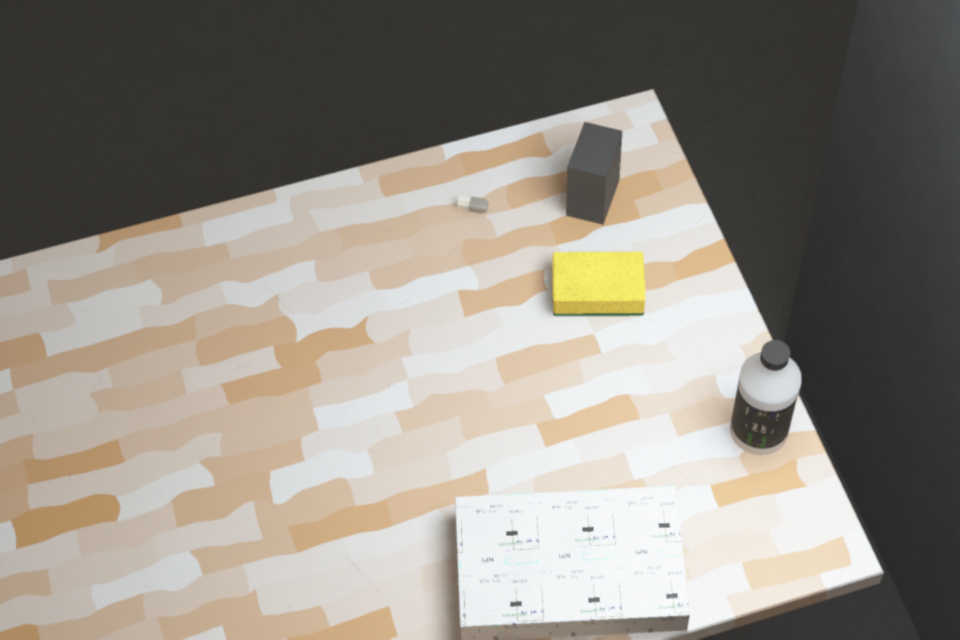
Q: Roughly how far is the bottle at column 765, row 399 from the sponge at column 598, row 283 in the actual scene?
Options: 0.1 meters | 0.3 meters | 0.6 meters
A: 0.3 meters
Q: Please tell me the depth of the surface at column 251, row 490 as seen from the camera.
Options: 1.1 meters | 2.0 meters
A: 2.0 meters
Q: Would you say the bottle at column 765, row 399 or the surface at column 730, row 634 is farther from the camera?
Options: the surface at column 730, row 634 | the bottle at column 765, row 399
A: the surface at column 730, row 634
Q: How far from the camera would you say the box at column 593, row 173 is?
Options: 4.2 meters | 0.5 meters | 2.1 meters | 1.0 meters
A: 2.1 meters
